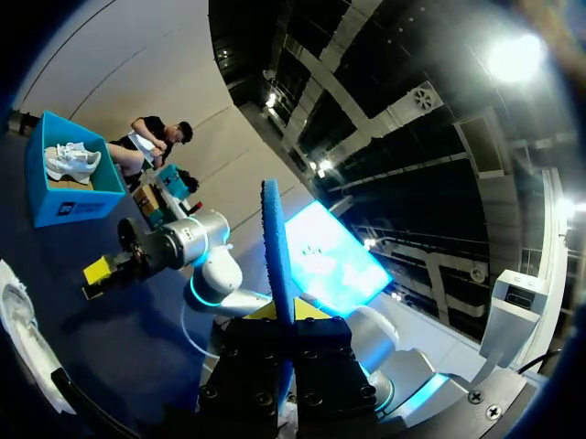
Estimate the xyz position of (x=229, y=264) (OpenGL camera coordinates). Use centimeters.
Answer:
(-13.3, -8.8, -39.7)

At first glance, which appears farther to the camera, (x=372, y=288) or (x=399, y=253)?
(x=399, y=253)

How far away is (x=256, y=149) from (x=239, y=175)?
40.0 centimetres

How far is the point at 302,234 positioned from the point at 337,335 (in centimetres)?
168.4

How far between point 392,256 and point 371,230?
1.29 metres

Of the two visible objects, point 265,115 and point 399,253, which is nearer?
point 399,253

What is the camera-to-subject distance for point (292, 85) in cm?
486.2

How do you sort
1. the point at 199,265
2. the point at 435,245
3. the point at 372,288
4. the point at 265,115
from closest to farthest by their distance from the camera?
the point at 199,265 → the point at 372,288 → the point at 435,245 → the point at 265,115

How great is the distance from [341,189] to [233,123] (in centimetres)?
515.9

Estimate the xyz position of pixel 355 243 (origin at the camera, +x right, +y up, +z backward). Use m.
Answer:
(0.547, -0.167, -1.581)

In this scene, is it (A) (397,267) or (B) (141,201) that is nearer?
(B) (141,201)

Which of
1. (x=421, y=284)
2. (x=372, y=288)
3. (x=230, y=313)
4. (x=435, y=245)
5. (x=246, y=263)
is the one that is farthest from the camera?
(x=421, y=284)

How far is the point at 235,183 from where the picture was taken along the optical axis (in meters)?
2.17

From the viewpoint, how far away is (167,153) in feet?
5.14

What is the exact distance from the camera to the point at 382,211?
588.4 cm

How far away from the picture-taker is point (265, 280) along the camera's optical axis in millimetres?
2042

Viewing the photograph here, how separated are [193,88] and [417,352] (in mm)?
2883

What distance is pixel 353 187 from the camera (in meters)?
6.38

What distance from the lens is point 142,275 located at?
24.7 centimetres

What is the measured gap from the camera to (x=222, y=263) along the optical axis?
0.39 metres

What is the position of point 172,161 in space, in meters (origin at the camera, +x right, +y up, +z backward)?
(-1.537, 0.813, -2.078)

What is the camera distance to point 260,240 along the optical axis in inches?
82.19

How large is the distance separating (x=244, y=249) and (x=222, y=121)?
172.9 cm
